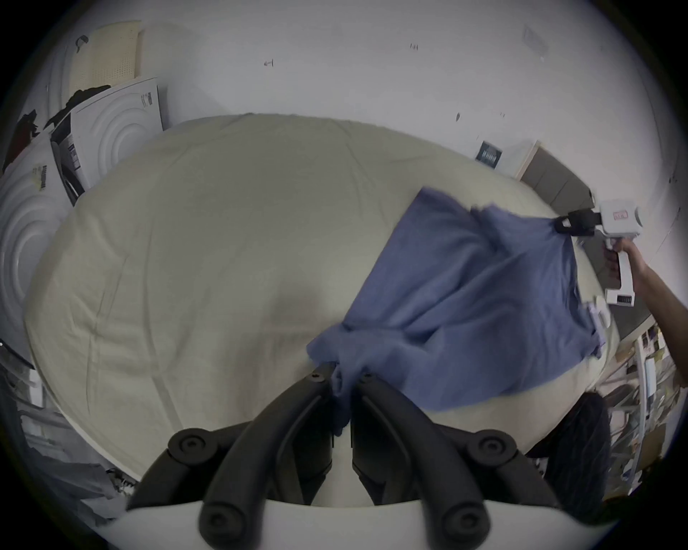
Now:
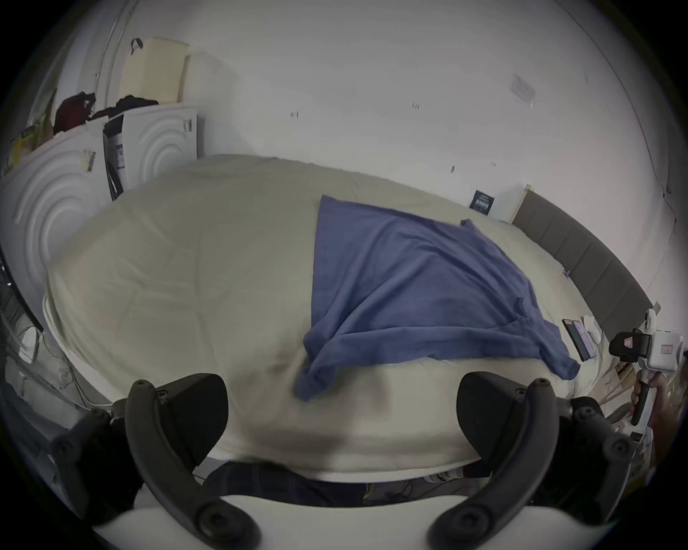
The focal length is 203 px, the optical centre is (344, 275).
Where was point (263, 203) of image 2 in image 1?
[242, 167]
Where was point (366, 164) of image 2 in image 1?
[361, 112]
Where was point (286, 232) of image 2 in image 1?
[280, 205]
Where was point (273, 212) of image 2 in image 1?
[256, 178]
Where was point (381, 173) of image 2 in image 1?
[379, 122]
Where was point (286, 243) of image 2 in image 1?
[284, 224]
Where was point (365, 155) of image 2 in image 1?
[360, 102]
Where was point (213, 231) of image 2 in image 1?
[174, 222]
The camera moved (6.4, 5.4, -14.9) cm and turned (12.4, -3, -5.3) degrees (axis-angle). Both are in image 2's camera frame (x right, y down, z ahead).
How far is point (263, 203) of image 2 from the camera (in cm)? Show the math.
Match in image 1: (242, 167)
Lens distortion: too large to triangulate
Estimated depth: about 59.8 cm
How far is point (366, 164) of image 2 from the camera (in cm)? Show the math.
Match in image 1: (361, 112)
Lens distortion: too large to triangulate
Estimated depth: about 109.2 cm
